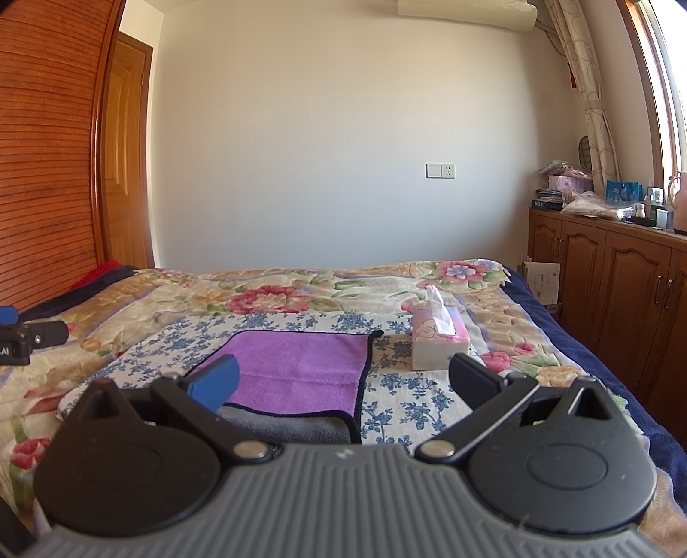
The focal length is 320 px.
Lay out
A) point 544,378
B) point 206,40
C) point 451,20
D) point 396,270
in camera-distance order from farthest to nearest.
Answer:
point 206,40 → point 451,20 → point 396,270 → point 544,378

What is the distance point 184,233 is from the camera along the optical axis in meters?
1.910

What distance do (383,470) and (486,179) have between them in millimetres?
1910

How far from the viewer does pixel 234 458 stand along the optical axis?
52 millimetres

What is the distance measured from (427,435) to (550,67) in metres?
2.256

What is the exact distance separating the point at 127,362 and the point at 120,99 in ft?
6.187

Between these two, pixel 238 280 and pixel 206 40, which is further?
pixel 206 40

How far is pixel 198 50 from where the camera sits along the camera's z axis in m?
1.553

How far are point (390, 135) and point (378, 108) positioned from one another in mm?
180

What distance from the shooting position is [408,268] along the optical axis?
1.085 m

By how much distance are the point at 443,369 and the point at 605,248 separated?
1.067 metres

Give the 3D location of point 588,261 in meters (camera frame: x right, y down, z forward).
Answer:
(1.065, -0.088, 1.098)

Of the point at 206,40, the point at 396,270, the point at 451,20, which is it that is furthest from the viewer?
the point at 206,40

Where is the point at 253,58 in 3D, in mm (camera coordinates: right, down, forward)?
(-573, -1386, 1563)

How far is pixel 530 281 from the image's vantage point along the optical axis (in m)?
1.492

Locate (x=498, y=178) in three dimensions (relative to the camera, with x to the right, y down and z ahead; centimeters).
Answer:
(89.5, -60.6, 164.9)

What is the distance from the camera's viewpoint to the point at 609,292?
3.097 feet

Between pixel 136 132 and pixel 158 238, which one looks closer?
pixel 136 132

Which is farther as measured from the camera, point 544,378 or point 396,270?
point 396,270

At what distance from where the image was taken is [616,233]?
0.881 metres

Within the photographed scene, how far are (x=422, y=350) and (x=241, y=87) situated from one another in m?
1.899

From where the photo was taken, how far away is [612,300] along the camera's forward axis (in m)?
0.920

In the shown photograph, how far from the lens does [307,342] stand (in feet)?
1.917
